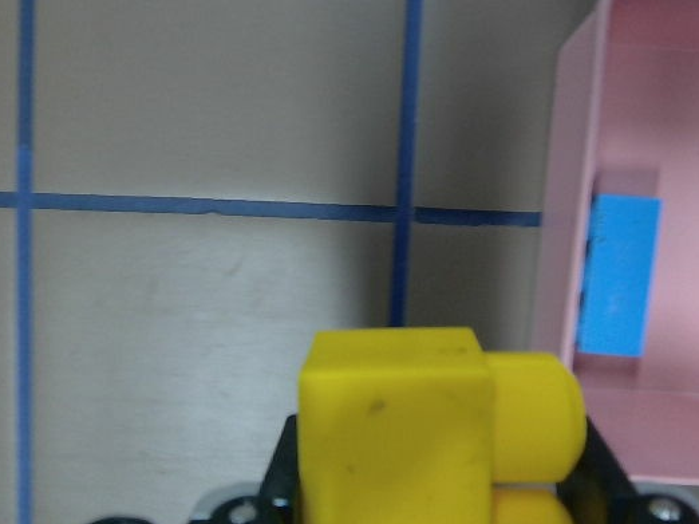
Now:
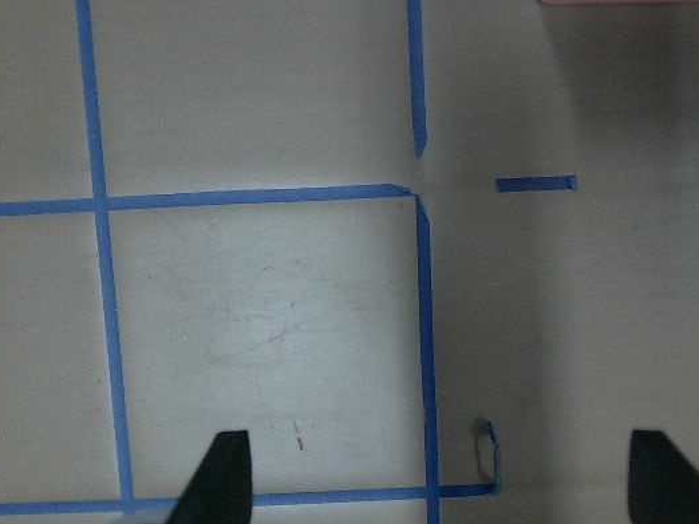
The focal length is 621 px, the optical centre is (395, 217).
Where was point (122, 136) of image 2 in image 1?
[60, 484]
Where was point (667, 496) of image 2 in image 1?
on the gripper
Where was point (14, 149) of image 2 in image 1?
out of view
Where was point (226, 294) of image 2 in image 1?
out of view
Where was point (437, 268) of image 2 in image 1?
out of view
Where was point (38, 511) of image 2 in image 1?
out of view
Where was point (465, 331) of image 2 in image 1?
out of view
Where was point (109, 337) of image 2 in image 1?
out of view
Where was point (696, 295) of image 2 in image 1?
out of view
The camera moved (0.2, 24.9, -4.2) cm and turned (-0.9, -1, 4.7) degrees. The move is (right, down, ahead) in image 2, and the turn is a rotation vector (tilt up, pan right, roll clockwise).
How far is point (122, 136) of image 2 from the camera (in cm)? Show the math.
Same point in image 1: (60, 484)
Lens distortion: small
With the camera's turn undone = (60, 484) rotated by (0.9, 1, -4.7) degrees = (98, 496)
Parallax in y = 496 - 136 = 360 px
Pixels from centre = 496 - 217 = 279 px
Depth = (focal length · move down - pixels from centre · move ahead) / parallax = (621 · 24.9 - 279 · (-4.2)) / 360 = (15462.9 - (-1171.8)) / 360 = 16634.7 / 360 = 46.2 cm
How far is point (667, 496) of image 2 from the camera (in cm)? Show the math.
Same point in image 1: it moves with the camera, so can't triangulate
Depth by eye ≈ 12.4 cm
